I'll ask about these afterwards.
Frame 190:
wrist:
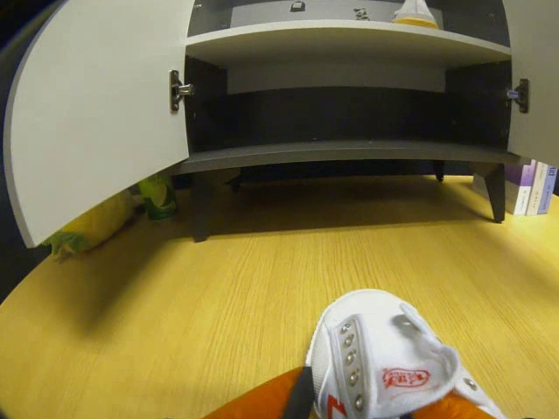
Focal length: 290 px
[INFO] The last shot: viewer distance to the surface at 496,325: 166 mm
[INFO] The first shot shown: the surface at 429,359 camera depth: 106 mm
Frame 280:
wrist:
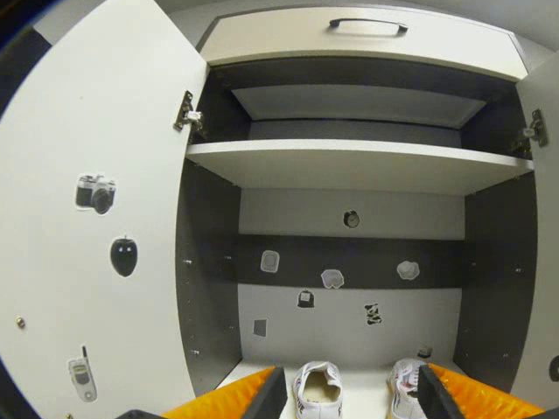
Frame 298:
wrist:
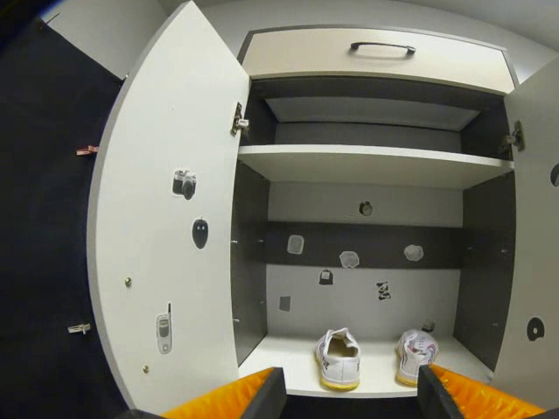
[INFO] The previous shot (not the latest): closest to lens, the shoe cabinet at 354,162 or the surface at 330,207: the shoe cabinet at 354,162
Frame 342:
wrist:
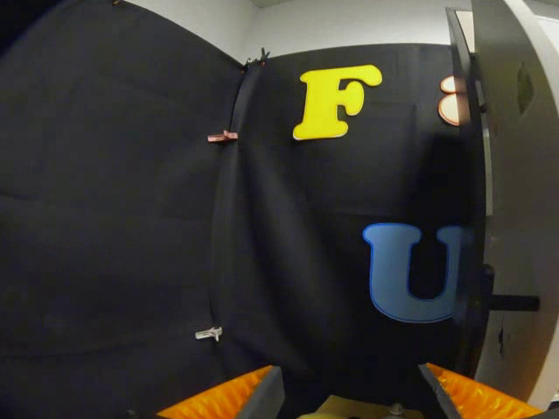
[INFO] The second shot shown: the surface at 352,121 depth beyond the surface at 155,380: 347 mm
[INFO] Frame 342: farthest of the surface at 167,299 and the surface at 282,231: the surface at 282,231
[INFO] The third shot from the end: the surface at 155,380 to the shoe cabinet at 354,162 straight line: 409 mm
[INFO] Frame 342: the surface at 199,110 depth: 845 mm
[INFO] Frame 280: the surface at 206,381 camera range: 383 mm
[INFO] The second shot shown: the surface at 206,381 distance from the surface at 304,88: 596 mm
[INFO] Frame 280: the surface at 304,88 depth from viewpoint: 459 mm
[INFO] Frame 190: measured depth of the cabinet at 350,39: 328 mm
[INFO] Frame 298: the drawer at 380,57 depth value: 413 mm
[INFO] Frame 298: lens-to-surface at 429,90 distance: 424 mm
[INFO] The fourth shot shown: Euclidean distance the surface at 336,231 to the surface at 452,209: 344 mm
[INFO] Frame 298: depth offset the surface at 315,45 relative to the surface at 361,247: -206 mm
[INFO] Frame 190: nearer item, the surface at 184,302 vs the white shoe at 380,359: the white shoe at 380,359
